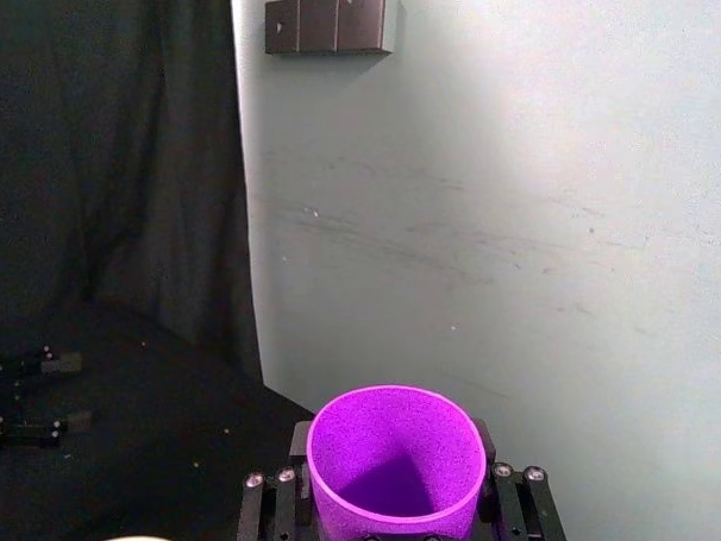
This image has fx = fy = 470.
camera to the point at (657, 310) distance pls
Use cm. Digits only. 60.5
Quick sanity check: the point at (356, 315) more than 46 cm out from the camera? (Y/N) Y
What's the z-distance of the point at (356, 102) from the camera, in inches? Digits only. 32.1
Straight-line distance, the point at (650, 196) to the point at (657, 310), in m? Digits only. 0.148
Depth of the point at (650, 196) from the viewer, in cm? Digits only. 58.1
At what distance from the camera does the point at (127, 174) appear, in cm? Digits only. 87.5
